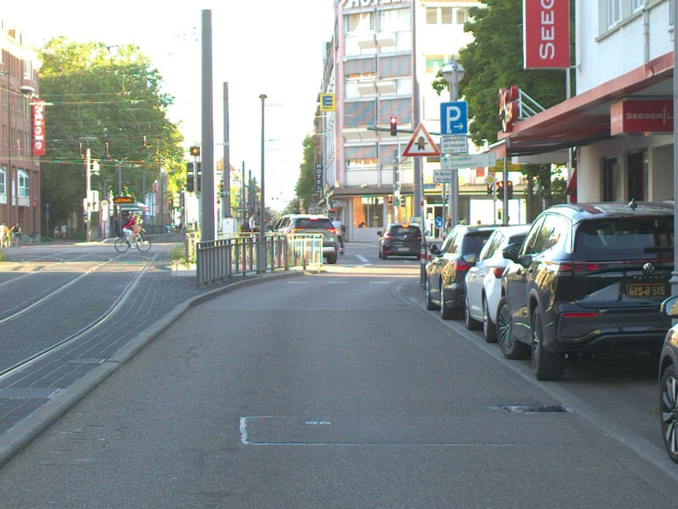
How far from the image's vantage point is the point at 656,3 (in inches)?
1460

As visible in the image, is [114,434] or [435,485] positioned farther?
[114,434]

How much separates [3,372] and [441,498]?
8818 millimetres

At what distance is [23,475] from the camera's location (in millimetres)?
11416

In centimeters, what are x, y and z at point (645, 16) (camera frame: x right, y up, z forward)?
(606, 468, 3785)

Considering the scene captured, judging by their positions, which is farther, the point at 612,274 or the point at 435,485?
the point at 612,274

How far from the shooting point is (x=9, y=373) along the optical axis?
18.4 meters

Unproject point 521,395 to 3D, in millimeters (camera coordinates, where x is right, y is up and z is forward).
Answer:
(1612, -1235, 16895)

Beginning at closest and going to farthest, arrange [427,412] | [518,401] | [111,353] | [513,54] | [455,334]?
[427,412] < [518,401] < [111,353] < [455,334] < [513,54]

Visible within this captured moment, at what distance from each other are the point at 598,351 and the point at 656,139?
19.6m

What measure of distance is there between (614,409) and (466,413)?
1.20 metres

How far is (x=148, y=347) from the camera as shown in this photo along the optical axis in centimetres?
2212

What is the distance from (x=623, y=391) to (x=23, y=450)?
666cm

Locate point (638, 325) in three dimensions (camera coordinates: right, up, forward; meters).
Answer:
(2.64, -0.63, 16.90)

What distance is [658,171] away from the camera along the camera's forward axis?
3785cm

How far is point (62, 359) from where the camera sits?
2007 centimetres

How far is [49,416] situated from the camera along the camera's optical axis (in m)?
14.2

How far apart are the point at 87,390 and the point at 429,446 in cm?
436

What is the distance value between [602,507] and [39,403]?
6172 millimetres

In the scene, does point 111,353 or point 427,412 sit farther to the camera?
point 111,353

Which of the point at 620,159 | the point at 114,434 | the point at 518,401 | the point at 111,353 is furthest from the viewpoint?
the point at 620,159

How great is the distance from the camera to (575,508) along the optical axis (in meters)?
10.3

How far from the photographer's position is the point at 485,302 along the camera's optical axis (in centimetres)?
2621
